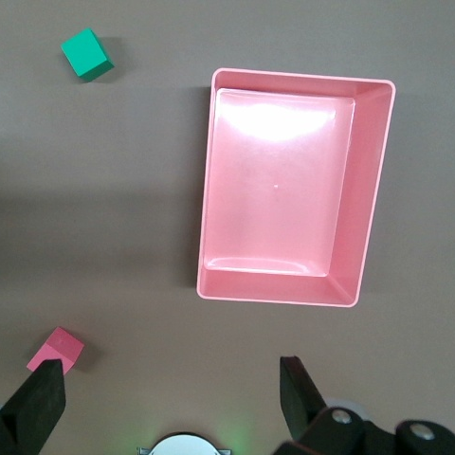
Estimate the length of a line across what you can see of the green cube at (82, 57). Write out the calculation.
Real size ≈ 5.0 cm
Opposite edges: (71, 64), (101, 46)
Apparent size = √((101 - 71)² + (64 - 46)²) = 35 px
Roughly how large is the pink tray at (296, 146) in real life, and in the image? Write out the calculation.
Real size ≈ 32.6 cm
Opposite edges: (287, 303), (304, 75)
Apparent size = √((304 - 287)² + (303 - 75)²) = 229 px
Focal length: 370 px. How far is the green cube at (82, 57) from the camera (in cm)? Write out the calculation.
Depth = focal length × real size / apparent size = 370 × 5.0 / 35 = 52.9 cm
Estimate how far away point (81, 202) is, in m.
0.612
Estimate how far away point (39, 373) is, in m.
0.135
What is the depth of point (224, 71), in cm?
47.2
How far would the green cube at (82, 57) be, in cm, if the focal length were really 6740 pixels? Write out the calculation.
Depth = focal length × real size / apparent size = 6740 × 5.0 / 35 = 962.9 cm
